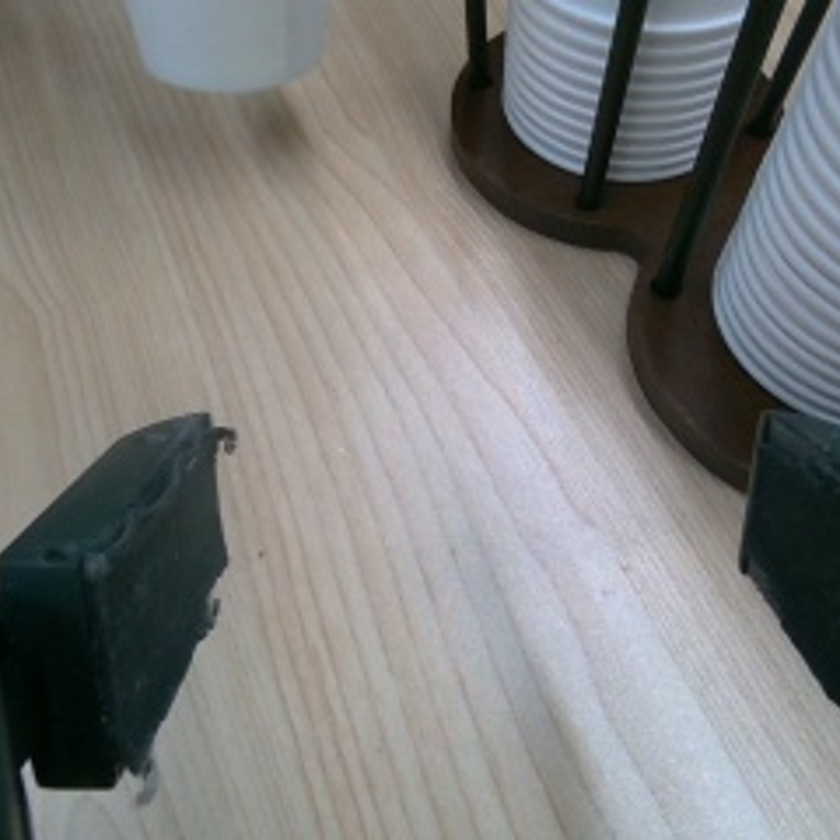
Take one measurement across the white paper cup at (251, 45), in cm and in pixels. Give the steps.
True span ≈ 5.2 cm
Edge pixels: (138, 45), (323, 45)
Apparent span = 323 − 138 = 185 px
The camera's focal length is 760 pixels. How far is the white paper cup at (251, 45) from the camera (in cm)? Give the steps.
Distance from the camera = focal length × true span / apparent span = 760 × 5.2 / 185 = 21.4 cm
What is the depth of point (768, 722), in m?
0.16
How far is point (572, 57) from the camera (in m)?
0.20
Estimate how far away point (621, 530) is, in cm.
18.7
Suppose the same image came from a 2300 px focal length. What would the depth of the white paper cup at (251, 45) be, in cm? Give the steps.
Distance from the camera = focal length × true span / apparent span = 2300 × 5.2 / 185 = 64.6 cm
